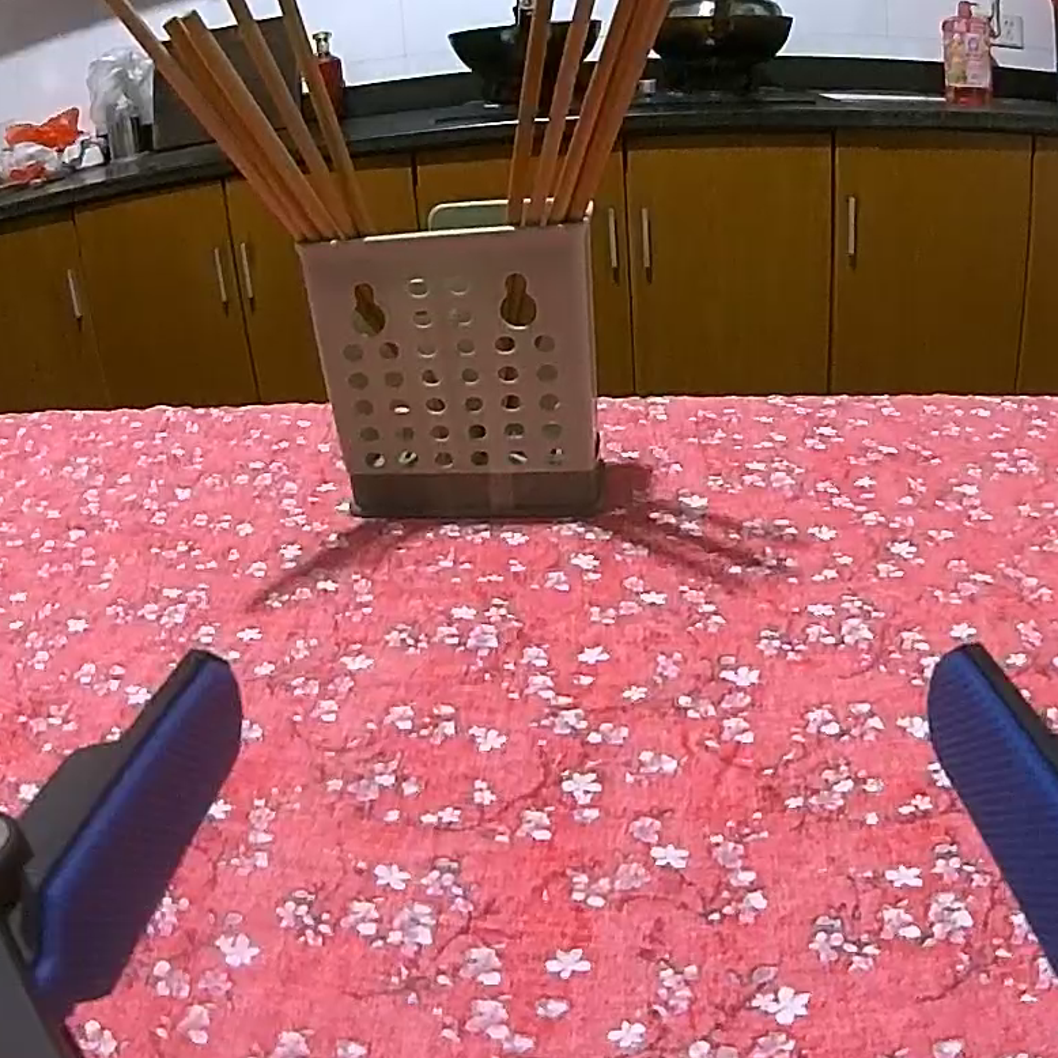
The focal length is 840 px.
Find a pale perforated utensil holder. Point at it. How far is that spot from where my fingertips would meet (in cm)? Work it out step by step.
Where the fingertips would meet: pixel (593, 657), depth ≈ 12.9 cm
Pale perforated utensil holder: pixel (457, 347), depth ≈ 38.0 cm
Ahead = object depth - fingertip depth = 38.0 - 12.9 = 25.1 cm
Right of the fingertips ≈ -6.0 cm
Down from the fingertips ≈ -7.3 cm
Distance = sqrt(ahead^2 + right^2 + down^2) = sqrt(25.1^2 + (-6.0)^2 + (-7.3)^2) = 26.8 cm
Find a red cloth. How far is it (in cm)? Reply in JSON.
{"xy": [586, 943], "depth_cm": 19.5}
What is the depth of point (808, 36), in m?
1.845
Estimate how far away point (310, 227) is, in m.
0.353
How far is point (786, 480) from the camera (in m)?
0.433
